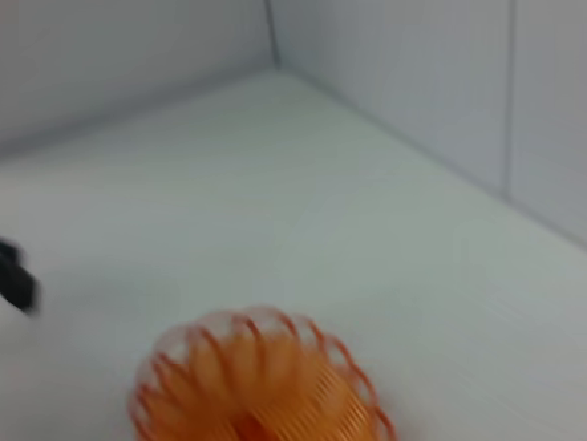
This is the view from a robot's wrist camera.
Of pixel (40, 371) and pixel (122, 234), which has the smaller depth?

Pixel (40, 371)

Which is the more faraway one, pixel (466, 356) or pixel (303, 247)?

Pixel (303, 247)

What distance separates pixel (466, 356) from pixel (133, 190)?

Approx. 36.2 centimeters

Given pixel (434, 304) and pixel (133, 190), return the one closer to the camera.

Pixel (434, 304)

